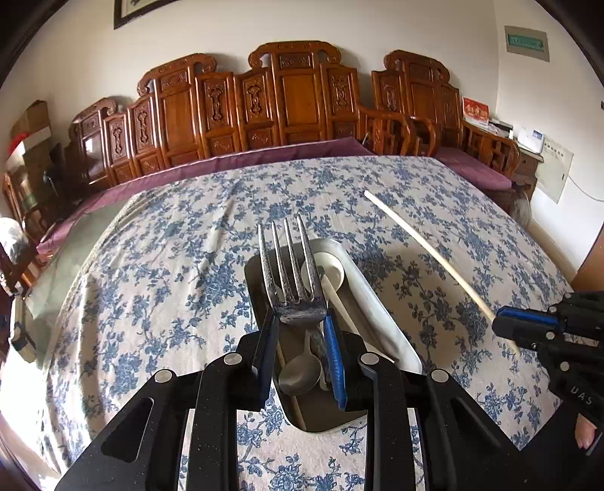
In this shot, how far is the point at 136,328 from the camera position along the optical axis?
10.19 inches

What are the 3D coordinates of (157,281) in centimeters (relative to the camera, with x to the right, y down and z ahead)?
(-23.5, 3.9, 32.6)

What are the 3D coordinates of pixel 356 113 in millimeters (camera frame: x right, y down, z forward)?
(313, -822, 1120)

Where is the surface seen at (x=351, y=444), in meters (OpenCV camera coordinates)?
(0.046, 0.174, 0.160)

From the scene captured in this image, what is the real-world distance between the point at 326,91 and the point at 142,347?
4.503 ft

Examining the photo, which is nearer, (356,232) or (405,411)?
(405,411)

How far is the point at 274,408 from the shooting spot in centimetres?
19.3

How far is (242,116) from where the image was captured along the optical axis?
107.8cm

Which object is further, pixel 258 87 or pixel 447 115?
pixel 447 115

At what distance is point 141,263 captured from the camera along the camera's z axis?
356mm

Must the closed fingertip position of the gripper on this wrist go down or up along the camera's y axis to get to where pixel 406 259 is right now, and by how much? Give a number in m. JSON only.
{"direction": "up", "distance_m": 0.032}

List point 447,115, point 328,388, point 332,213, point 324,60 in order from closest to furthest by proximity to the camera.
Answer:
point 328,388 → point 332,213 → point 324,60 → point 447,115

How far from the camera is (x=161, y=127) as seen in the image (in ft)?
3.36

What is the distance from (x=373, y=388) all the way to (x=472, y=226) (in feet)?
1.59

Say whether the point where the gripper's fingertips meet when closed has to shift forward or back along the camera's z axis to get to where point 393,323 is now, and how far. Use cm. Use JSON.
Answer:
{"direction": "forward", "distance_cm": 6.6}

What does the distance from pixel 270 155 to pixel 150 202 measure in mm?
654

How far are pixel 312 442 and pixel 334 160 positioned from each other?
2.221 feet

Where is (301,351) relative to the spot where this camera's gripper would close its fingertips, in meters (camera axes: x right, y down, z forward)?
(0.000, 0.067, 0.107)

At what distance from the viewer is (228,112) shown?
1.06 metres

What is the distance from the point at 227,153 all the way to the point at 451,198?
3.756 ft

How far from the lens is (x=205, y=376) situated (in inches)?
2.64

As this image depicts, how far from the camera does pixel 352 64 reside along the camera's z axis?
1.01 m

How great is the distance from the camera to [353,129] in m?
1.18

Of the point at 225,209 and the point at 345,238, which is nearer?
the point at 345,238

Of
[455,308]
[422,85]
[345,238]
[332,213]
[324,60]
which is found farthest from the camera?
[422,85]

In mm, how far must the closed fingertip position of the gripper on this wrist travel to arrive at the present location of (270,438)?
144

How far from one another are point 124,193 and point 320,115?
116.8 centimetres
